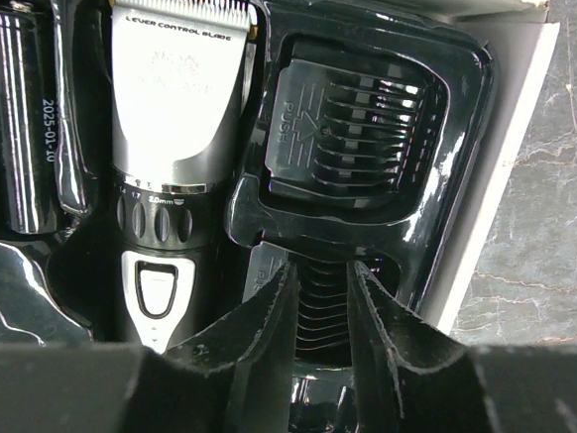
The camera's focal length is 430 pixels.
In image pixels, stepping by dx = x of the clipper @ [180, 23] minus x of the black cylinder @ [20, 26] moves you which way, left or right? right
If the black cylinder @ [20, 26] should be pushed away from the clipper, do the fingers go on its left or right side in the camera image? right
